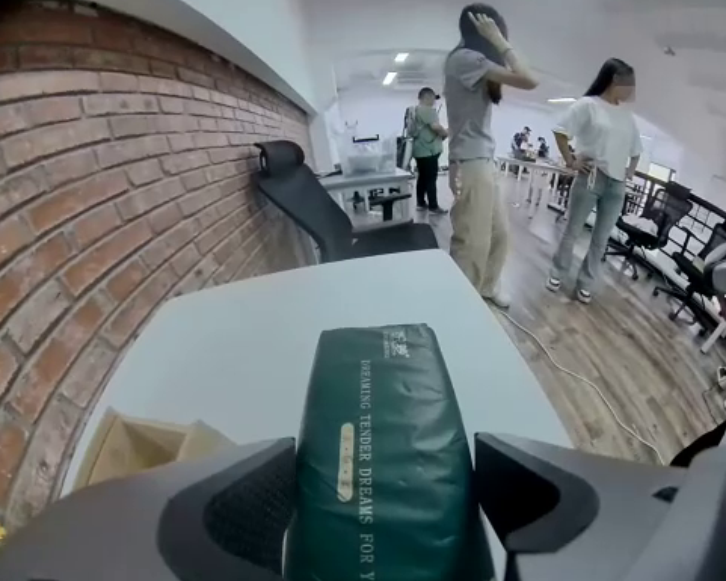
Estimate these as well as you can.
Between the packet at pixel 390,470 and the spot at pixel 346,163, the lens is nearest to the packet at pixel 390,470.
Checking the spot at pixel 501,233 against the spot at pixel 355,165, the farther from the camera turns out to be the spot at pixel 355,165.
Of the spot at pixel 439,405 and the spot at pixel 307,202, nearest the camera position is the spot at pixel 439,405.
A string stretched from the spot at pixel 455,138 to the packet at pixel 390,470 would measure 1.361 m.
Seen from the camera, the spot at pixel 458,412 lies at a depth of 0.085 m.
